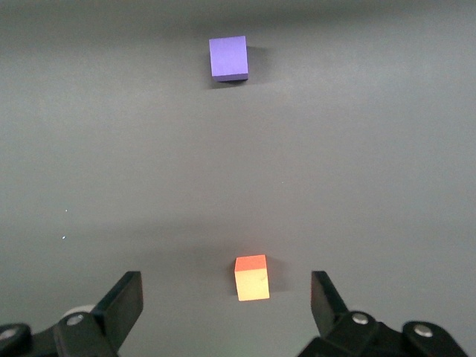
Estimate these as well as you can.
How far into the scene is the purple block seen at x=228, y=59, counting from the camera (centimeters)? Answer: Roughly 48 cm from the viewpoint.
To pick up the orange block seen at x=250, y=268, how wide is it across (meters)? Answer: It measures about 0.06 m.
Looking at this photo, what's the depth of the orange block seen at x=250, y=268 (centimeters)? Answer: About 55 cm.
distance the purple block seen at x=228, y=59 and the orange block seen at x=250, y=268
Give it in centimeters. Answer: About 38 cm apart.
